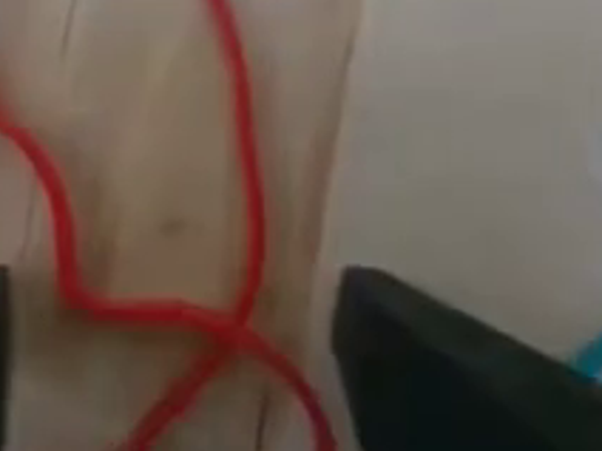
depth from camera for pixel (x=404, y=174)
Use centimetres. 11.5
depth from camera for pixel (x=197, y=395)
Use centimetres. 11.2
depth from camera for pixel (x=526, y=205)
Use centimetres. 11.9
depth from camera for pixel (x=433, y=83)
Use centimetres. 11.5
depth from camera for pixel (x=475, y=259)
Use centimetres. 11.9
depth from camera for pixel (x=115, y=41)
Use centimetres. 10.4
